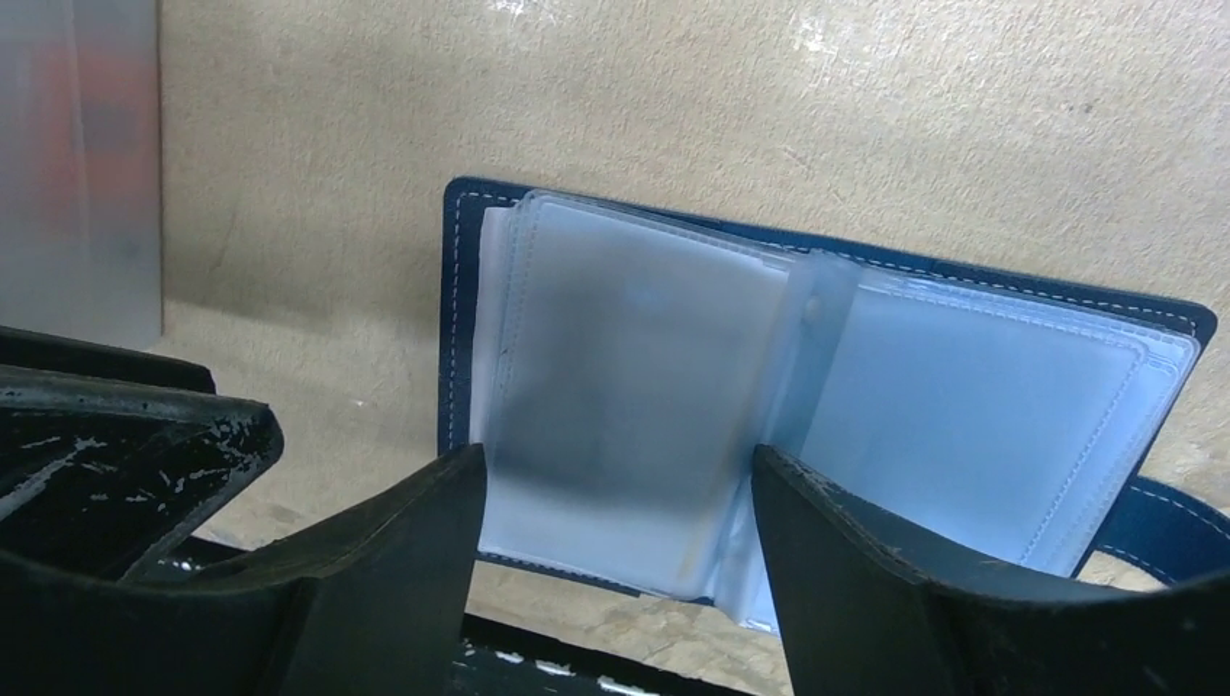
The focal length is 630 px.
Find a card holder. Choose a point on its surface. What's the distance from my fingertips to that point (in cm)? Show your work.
Where the fingertips would meet: pixel (618, 468), depth ≈ 14.8 cm
Card holder: pixel (672, 341), depth ≈ 14.0 cm
Ahead = object depth - fingertip depth = 14.0 - 14.8 = -0.8 cm
Right of the fingertips ≈ 1.2 cm
Down from the fingertips ≈ -3.0 cm
Straight-line distance = sqrt(ahead^2 + right^2 + down^2) = sqrt((-0.8)^2 + 1.2^2 + (-3.0)^2) = 3.3 cm
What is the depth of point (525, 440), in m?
0.15
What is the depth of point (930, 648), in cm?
6.3
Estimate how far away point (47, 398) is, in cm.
8.6
